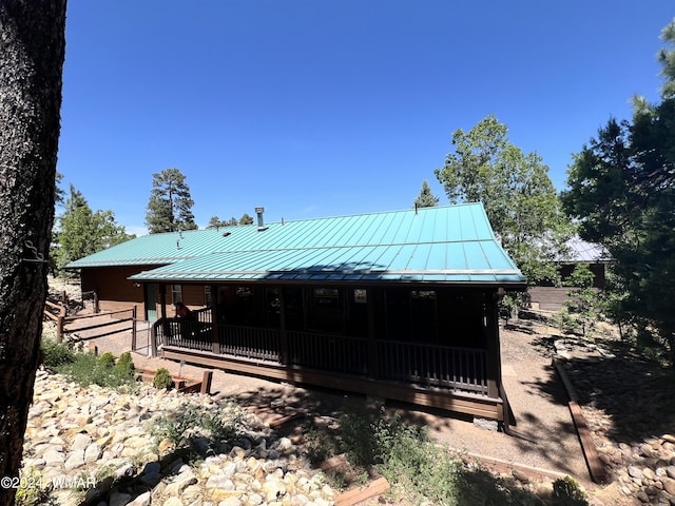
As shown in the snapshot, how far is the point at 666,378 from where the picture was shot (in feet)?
24.0

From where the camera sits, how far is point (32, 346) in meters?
2.51

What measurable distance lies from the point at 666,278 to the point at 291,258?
29.0 ft

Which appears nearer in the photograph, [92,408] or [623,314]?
[92,408]

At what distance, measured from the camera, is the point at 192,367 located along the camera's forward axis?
987 centimetres

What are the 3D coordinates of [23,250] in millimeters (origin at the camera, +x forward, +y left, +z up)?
(2393, 2409, 20)

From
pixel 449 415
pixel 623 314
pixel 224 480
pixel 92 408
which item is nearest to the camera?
pixel 224 480

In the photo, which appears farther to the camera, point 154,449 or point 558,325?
point 558,325

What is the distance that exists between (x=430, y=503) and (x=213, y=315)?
778cm

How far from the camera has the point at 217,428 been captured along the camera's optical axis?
4.81 m

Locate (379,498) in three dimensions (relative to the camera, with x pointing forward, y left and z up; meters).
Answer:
(3.61, -0.48, -2.84)

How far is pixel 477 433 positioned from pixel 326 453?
334 centimetres

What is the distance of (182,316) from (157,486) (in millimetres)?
8140

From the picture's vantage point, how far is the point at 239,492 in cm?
334

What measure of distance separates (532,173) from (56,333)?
23.5 m

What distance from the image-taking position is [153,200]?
159 ft

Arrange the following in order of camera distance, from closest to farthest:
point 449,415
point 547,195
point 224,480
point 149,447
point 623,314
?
point 224,480, point 149,447, point 449,415, point 623,314, point 547,195

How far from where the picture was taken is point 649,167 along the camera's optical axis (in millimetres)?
8859

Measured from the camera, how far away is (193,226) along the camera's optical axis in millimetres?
50125

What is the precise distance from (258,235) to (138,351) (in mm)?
6050

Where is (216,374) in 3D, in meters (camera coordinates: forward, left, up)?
(9.20, 3.56, -3.59)

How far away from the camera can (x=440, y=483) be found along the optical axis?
3777 millimetres

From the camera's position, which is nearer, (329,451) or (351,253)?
(329,451)
